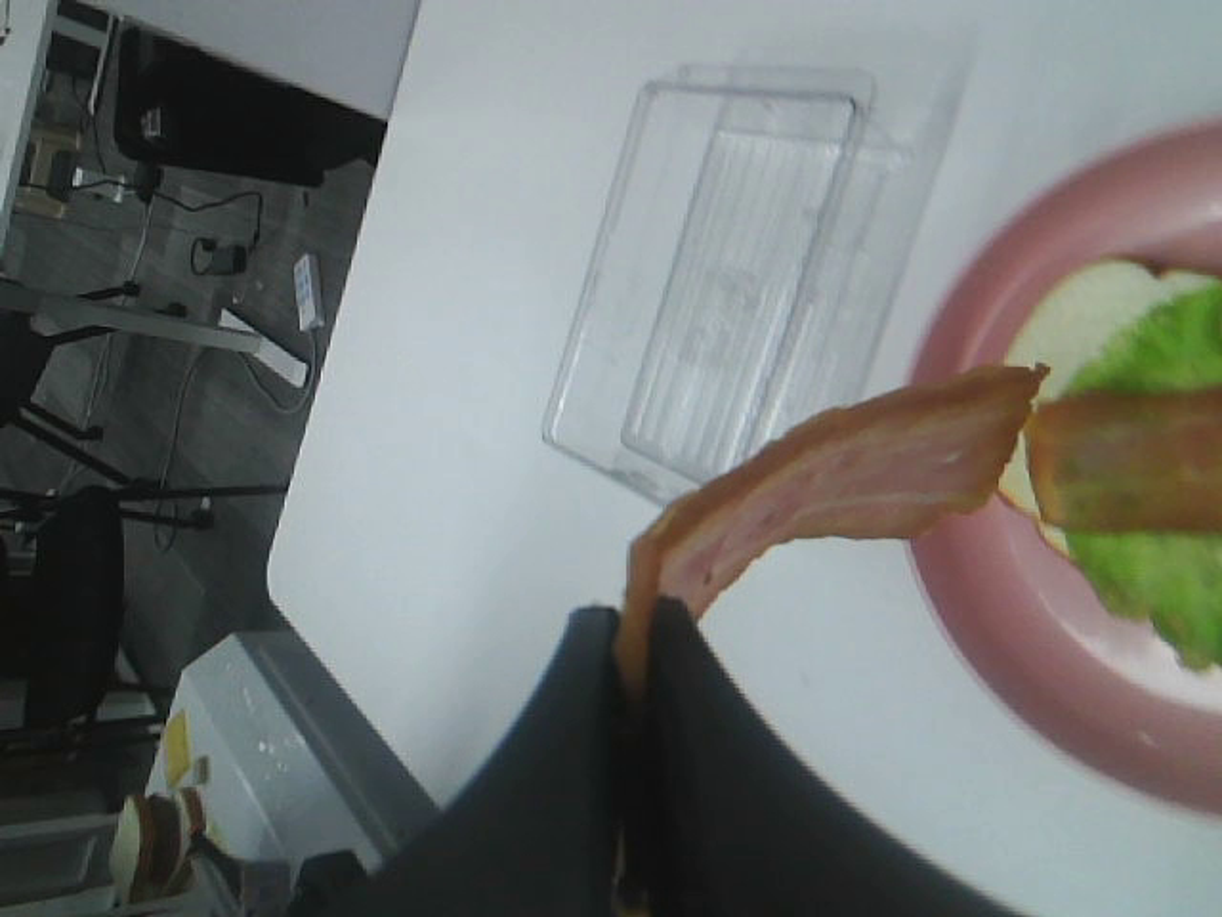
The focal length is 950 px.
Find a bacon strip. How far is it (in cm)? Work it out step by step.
Location: (1121, 463)
Endpoints: (1124, 394), (1124, 530)
Size in pixels = 530 - 394 = 136 px
Real size ~ 4.3 cm
Depth = focal length * real size / size in pixels = 950 * 4.3 / 136 = 30.0 cm
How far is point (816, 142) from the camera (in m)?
0.451
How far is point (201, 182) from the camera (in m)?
3.433
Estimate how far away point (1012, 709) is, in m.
0.323
